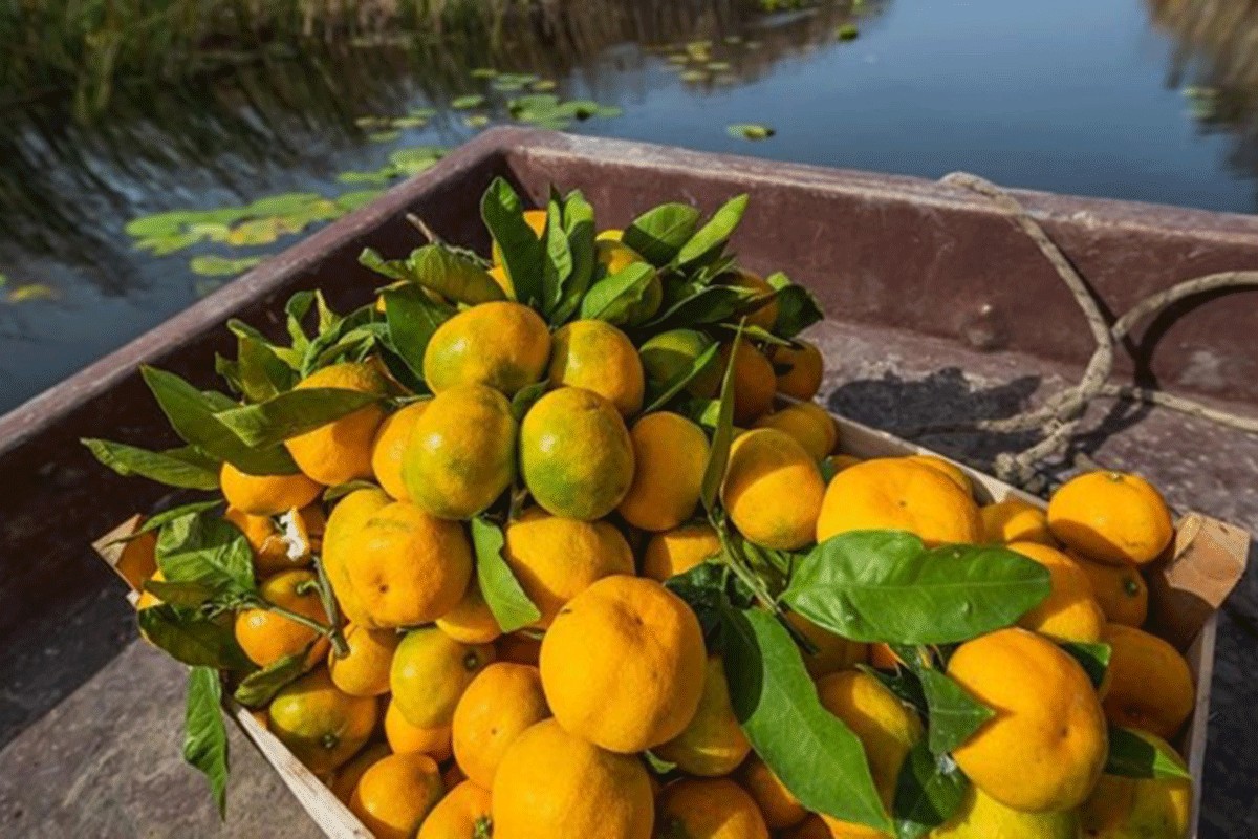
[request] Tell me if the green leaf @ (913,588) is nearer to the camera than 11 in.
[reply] No.
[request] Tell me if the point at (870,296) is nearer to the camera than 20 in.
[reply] No.
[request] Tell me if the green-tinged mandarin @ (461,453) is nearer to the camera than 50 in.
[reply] Yes.
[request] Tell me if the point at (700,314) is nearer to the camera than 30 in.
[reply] Yes.
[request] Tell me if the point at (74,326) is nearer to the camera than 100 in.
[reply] Yes.
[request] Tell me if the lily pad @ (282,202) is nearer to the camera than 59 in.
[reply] No.
